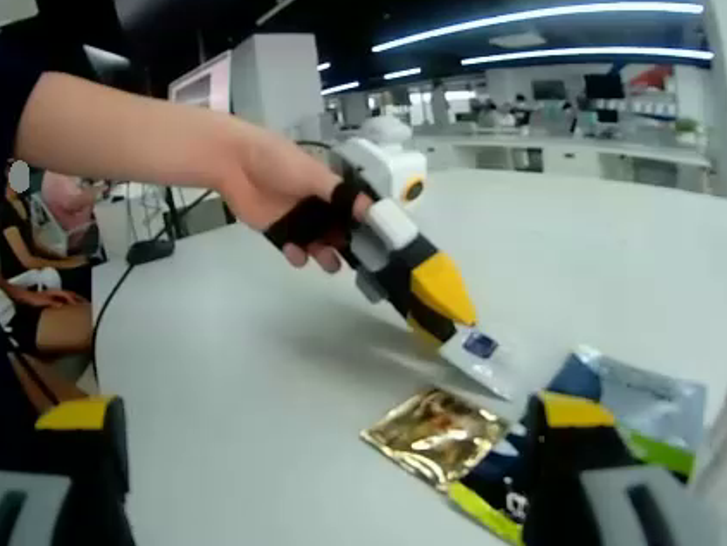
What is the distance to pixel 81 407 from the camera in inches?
3.00

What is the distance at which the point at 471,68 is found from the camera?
4.764m

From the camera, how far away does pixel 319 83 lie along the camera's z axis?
4576 millimetres

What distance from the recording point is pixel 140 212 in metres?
1.754

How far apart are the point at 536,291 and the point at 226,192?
12.22 inches

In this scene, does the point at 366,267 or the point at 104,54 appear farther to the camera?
the point at 104,54

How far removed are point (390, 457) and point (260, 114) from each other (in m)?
4.910

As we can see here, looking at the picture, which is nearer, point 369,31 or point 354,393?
point 354,393

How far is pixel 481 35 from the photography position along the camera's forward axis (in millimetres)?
4276

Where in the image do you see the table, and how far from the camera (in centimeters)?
(273, 405), 23.2 centimeters

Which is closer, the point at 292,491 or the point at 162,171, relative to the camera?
the point at 292,491

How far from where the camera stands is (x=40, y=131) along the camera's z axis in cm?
19.1

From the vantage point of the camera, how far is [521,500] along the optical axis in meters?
0.138

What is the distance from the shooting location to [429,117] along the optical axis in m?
4.790

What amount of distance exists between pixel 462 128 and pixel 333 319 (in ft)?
16.127

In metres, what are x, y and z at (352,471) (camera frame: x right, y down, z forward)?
(-0.003, 0.109, 0.178)

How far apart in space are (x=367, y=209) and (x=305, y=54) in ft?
17.016

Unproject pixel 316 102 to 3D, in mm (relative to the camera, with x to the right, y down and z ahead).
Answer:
(-623, -2371, 4612)
